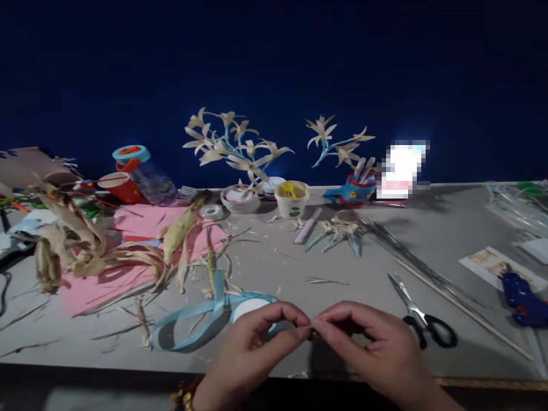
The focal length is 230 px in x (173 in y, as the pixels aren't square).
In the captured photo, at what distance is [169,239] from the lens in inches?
18.11

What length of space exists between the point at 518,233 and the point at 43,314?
0.916m

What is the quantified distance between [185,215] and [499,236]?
649 millimetres

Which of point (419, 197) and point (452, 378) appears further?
point (419, 197)

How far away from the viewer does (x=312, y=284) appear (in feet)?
1.289

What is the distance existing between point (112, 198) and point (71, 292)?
32.7 centimetres

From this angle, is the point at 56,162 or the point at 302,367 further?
the point at 56,162

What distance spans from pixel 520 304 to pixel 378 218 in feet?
0.901

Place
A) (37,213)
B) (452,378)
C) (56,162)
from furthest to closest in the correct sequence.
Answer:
(37,213) → (56,162) → (452,378)

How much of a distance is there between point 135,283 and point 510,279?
25.40 inches

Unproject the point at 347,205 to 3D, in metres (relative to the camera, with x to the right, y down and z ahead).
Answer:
(0.172, 0.003, 0.548)

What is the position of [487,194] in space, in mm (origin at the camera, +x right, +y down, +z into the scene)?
(499, -34, 562)

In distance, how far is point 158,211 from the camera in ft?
1.839

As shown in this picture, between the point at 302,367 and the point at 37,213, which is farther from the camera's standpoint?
the point at 37,213

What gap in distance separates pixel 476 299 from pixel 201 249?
49.3 centimetres

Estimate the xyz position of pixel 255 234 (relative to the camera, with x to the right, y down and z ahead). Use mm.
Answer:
(-41, 83, 491)

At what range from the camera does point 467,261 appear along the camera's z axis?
16.66 inches

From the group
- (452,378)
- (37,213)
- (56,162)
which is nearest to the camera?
(452,378)

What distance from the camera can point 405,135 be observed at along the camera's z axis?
74.4cm

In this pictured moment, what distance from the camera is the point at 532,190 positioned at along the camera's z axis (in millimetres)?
561

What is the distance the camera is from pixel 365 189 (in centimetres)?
48.5

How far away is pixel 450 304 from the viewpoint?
14.30 inches

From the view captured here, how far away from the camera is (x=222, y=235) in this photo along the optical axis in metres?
0.493
